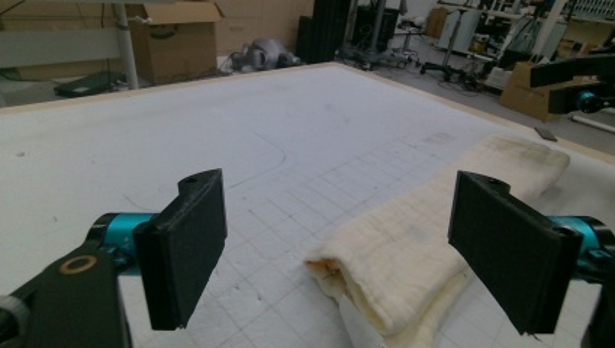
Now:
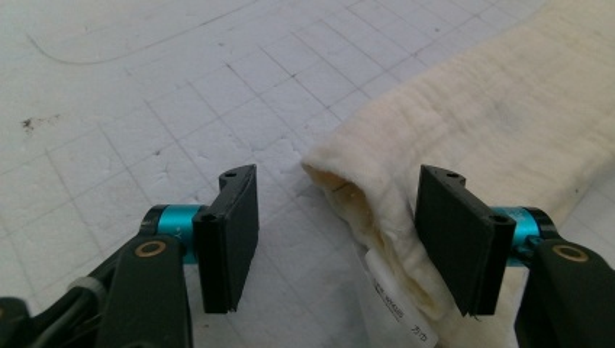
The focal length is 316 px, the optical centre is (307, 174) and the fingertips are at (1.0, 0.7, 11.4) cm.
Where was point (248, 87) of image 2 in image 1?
[263, 223]
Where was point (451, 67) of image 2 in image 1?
[383, 208]
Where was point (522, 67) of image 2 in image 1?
[423, 206]
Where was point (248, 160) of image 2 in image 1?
[267, 265]
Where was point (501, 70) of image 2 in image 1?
[411, 208]
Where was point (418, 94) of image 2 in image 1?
[365, 222]
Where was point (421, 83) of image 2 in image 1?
[367, 216]
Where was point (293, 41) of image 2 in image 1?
[288, 196]
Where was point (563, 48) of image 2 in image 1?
[445, 196]
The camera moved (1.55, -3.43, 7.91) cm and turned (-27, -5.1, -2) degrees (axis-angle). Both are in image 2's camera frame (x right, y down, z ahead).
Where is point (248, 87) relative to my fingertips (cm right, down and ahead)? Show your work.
Match in image 1: (263, 223)
Lens distortion: small
Without the rotation = (263, 223) rotated by (27, 5.1, 2) degrees = (292, 69)
Disparity in x = 292 − 248 = 44 px
Pixels from centre = 292 − 307 = -15 px
Depth = (focal length × move right − pixels from centre × move ahead) / disparity = (316 × 1.55 − (-15) × 7.91) / 44 = (489.8 − (-118.65)) / 44 = 608.45 / 44 = 13.8 cm
Right of the camera = (x − centre x) × depth / focal length = (248 − 307) × 13.8 / 316 = -2.6 cm
Down from the camera = (y − centre y) × depth / focal length = (87 − 174) × 13.8 / 316 = -3.8 cm
Offset = (right, down, depth) − fingertips = (-2.6, -3.8, 13.8) − (1.0, 0.7, 11.4) = (-3.6, -4.5, 2.4) cm
Between the fingers? no
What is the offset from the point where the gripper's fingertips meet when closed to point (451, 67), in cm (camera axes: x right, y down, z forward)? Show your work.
Match in image 1: (383, 208)
Lens distortion: small
Without the rotation = (383, 208) rotated by (27, 5.1, 2) degrees = (421, 56)
Disparity in x = 421 − 451 = -30 px
Pixels from centre = 421 − 307 = 114 px
Depth = (focal length × move right − pixels from centre × move ahead) / disparity = (316 × 1.55 − 114 × 7.91) / (-30) = (489.8 − 901.74) / (-30) = -411.94 / (-30) = 13.7 cm
Right of the camera = (x − centre x) × depth / focal length = (451 − 307) × 13.7 / 316 = 6.2 cm
Down from the camera = (y − centre y) × depth / focal length = (67 − 174) × 13.7 / 316 = -4.6 cm
Offset = (right, down, depth) − fingertips = (6.2, -4.6, 13.7) − (1.0, 0.7, 11.4) = (5.2, -5.3, 2.3) cm
Between the fingers? no
